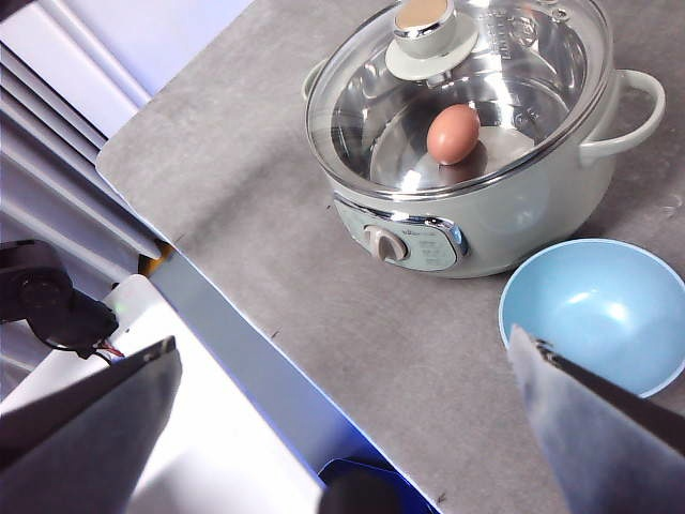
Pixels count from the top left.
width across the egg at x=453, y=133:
4.5 centimetres.
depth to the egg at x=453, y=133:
41.9 centimetres.
